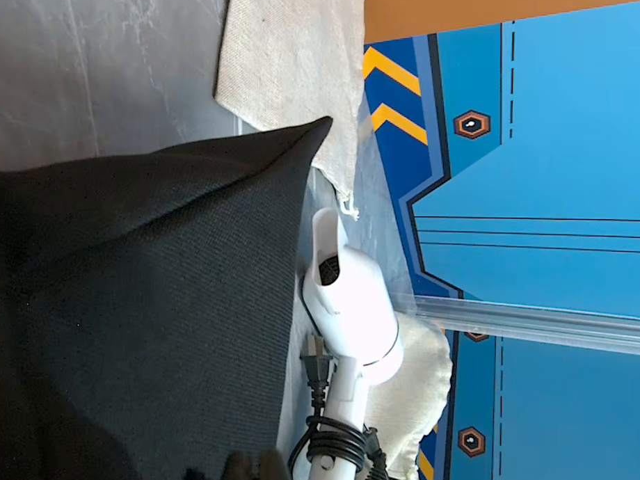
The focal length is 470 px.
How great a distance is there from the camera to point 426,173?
71.8cm

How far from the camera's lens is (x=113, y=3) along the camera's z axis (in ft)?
0.600

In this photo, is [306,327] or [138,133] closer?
[138,133]

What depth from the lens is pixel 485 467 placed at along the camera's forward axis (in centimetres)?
85.5

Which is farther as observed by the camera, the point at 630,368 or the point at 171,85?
the point at 630,368

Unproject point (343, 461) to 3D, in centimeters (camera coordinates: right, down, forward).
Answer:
(1.4, 15.3, 36.4)

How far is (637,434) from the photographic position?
2.728ft

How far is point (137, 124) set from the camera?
0.658 feet

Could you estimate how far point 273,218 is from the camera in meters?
0.157

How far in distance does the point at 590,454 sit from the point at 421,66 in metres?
0.649

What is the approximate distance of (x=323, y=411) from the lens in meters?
0.391

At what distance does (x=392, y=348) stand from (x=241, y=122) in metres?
0.232

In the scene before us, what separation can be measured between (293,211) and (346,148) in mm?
302

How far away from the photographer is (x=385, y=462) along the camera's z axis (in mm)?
553

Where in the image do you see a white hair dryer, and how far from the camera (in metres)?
(357,306), 0.357 metres

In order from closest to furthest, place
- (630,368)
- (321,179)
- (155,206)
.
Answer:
(155,206)
(321,179)
(630,368)

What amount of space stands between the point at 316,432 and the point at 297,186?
263mm

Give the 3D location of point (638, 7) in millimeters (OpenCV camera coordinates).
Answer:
(295, -208, 475)
